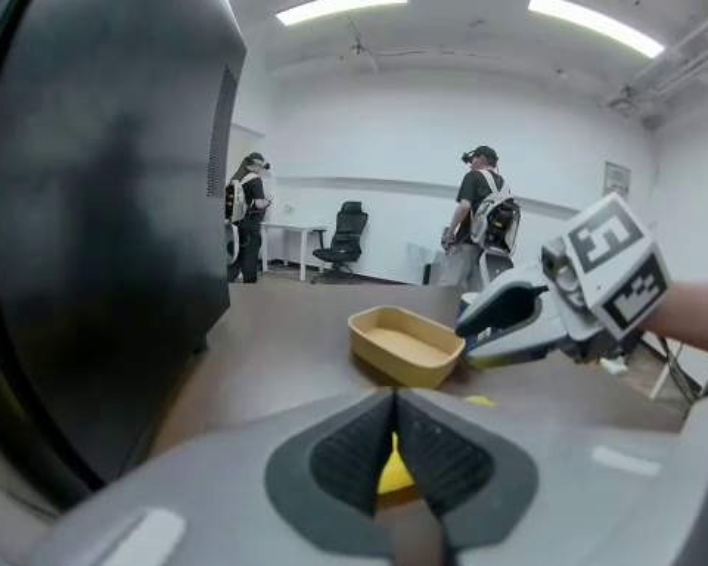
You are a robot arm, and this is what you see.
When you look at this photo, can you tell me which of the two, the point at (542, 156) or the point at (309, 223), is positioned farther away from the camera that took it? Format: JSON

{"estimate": "point at (309, 223)"}

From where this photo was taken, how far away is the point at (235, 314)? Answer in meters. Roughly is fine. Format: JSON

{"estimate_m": 0.4}

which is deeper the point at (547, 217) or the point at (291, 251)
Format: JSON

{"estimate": "point at (291, 251)"}

